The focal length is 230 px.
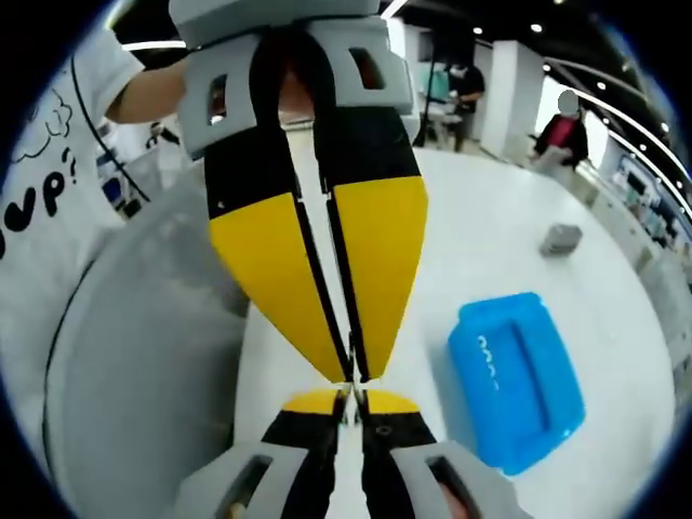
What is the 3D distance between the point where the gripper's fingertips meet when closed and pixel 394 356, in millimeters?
107

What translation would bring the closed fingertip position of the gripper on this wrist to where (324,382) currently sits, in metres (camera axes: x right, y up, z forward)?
(-0.027, -0.041, 0.078)

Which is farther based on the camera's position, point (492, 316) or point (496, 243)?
point (496, 243)

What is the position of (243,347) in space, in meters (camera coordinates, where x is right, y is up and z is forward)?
(-0.115, -0.079, 0.224)

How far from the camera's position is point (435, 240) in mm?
341

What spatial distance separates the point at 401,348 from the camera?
22.6cm

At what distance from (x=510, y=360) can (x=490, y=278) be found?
129 millimetres

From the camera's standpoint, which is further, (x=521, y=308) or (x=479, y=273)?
(x=479, y=273)

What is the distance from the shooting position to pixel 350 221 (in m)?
0.063

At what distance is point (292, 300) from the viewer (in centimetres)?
7.0

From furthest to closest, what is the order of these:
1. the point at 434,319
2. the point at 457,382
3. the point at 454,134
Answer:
the point at 454,134
the point at 434,319
the point at 457,382

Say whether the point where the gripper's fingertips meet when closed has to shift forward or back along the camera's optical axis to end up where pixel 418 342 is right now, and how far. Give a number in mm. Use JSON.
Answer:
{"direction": "forward", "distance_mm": 105}

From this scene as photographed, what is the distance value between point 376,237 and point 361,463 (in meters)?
0.195

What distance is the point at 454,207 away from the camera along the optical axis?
1.356ft

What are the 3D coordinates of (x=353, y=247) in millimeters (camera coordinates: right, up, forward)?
(1, 8, 65)

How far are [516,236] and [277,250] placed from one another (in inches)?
18.23

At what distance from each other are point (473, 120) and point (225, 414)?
2.796 metres

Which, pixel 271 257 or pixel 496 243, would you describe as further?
pixel 496 243

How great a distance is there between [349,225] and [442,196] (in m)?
0.452

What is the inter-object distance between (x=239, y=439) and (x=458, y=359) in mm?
230

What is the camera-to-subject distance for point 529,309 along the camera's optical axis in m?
0.206

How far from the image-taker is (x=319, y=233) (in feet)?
1.146

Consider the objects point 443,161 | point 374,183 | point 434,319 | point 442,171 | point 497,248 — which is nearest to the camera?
point 374,183

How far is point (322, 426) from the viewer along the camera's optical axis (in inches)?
2.63

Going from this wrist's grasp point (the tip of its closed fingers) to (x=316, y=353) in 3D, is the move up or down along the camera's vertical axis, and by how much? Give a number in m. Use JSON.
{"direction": "up", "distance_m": 0.035}

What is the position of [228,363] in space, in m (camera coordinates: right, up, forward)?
(-0.139, -0.103, 0.226)

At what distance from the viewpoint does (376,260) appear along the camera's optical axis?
6.7cm
